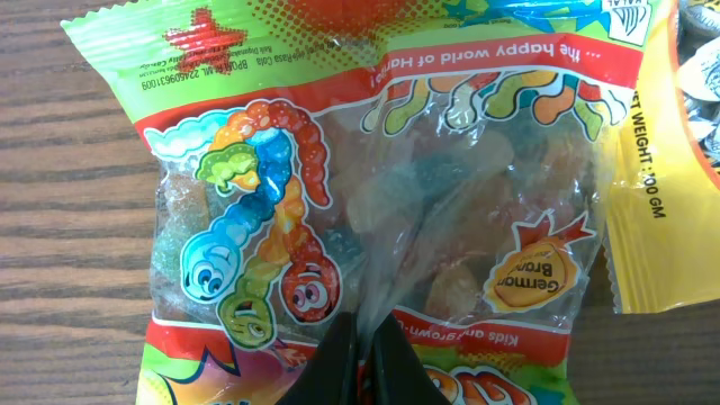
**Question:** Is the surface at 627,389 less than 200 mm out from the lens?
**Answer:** Yes.

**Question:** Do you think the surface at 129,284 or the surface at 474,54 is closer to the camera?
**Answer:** surface at 474,54

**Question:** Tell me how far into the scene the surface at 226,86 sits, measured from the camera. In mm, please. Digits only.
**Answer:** 104

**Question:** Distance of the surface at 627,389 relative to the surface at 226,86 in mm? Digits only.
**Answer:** 149

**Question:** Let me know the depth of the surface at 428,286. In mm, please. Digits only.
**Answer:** 95

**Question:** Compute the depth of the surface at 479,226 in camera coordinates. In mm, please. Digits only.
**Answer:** 95

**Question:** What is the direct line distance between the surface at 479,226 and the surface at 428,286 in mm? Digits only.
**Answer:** 21

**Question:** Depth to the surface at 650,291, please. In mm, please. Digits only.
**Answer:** 96

